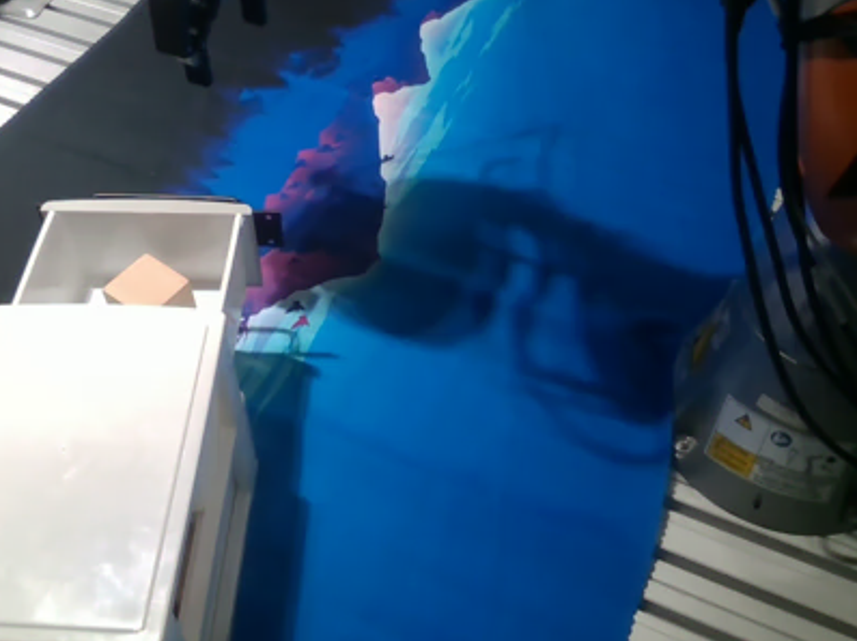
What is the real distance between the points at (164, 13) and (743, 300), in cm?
46.7
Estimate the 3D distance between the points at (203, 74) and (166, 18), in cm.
7.0
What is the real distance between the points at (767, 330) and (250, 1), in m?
0.49
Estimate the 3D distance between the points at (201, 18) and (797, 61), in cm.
43.3
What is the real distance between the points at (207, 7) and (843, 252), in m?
0.48
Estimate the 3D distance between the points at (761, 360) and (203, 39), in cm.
47.3
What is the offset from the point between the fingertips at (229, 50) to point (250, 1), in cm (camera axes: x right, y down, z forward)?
1.7, -4.4, 0.9
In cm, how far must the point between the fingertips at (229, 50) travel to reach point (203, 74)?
5.0
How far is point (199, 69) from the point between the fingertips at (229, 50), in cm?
5.5
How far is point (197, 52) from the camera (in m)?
0.78
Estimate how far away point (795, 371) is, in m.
0.67
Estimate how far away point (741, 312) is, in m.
0.70
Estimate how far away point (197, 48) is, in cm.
76.6
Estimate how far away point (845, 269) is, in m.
0.53
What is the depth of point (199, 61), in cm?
78.3
